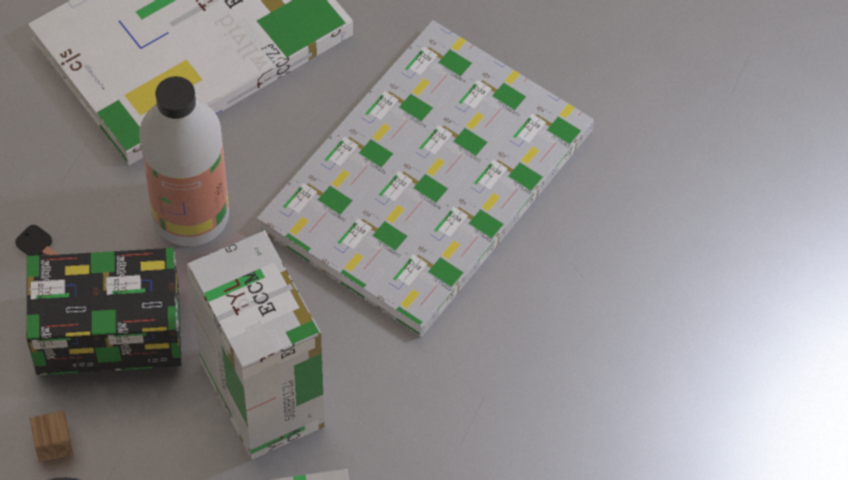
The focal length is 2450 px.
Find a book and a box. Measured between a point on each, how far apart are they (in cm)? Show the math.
Book: at (425, 177), depth ≈ 199.0 cm
Box: at (103, 311), depth ≈ 187.3 cm
Gap in the image plane ≈ 26.8 cm
Depth gap = 199.0 - 187.3 = 11.7 cm
Straight-line distance = √(gap in the image plane² + depth gap²) = √(26.8² + 11.7²) = 29.2 cm
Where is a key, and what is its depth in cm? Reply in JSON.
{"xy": [35, 241], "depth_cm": 197.1}
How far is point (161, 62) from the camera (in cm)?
203.6
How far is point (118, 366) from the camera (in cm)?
191.4
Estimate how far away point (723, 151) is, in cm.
202.9
